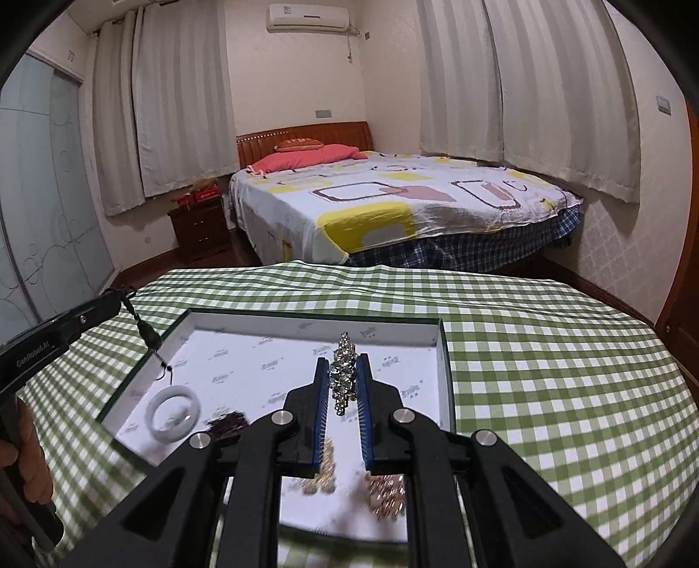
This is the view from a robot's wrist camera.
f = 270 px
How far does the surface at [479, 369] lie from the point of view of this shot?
24 cm from the camera.
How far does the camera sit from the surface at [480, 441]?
It's roughly 6 cm from the lens.
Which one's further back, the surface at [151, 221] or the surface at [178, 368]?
The surface at [151, 221].
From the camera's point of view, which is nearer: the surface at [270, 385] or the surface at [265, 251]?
Pretty sure it's the surface at [270, 385].
